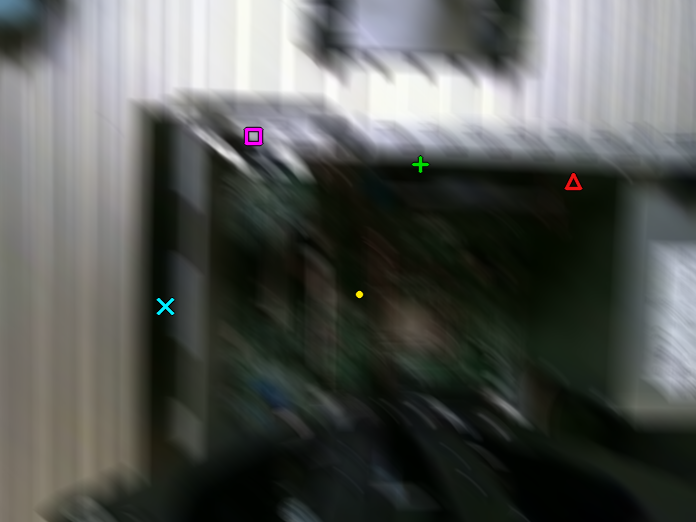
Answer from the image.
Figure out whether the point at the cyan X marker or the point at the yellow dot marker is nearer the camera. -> point at the cyan X marker
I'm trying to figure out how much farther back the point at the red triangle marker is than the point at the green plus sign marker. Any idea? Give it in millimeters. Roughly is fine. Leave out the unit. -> 54
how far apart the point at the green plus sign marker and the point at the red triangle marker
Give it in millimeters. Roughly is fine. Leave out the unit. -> 126
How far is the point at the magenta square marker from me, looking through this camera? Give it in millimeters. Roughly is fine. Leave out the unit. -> 213
